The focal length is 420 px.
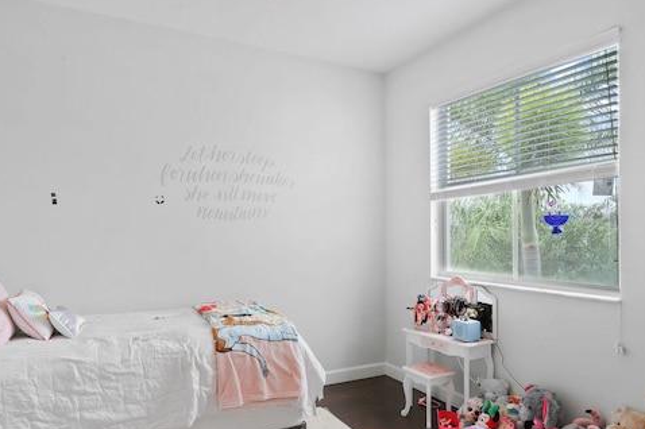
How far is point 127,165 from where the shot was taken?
9.35 feet

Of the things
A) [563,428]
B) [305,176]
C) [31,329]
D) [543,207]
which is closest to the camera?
[31,329]

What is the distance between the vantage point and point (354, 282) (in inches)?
148

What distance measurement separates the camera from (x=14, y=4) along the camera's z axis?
256 cm

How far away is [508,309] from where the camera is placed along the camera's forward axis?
2.84 m

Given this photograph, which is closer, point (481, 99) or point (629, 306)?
point (629, 306)

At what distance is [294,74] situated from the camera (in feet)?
11.6

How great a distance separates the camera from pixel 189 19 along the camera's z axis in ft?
9.59

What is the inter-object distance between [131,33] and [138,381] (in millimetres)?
2322

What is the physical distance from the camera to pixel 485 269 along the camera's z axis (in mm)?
3153

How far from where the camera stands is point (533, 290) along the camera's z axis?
2694mm

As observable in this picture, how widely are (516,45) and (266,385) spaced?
2.57 meters

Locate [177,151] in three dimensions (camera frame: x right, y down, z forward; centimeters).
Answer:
(-106, -45, 303)

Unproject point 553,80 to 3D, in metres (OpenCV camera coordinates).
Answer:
(1.36, -0.79, 2.69)

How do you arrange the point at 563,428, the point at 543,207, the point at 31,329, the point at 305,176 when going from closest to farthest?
the point at 31,329, the point at 563,428, the point at 543,207, the point at 305,176

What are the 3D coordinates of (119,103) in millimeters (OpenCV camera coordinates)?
(-1396, -761, 2843)

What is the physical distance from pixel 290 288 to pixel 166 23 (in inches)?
85.3

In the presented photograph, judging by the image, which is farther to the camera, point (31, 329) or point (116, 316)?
point (116, 316)

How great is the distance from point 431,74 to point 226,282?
2297 millimetres

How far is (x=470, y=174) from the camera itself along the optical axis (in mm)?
3217

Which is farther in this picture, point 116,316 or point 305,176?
point 305,176

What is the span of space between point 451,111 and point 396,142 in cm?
60

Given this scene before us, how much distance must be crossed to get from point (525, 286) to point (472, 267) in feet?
1.63
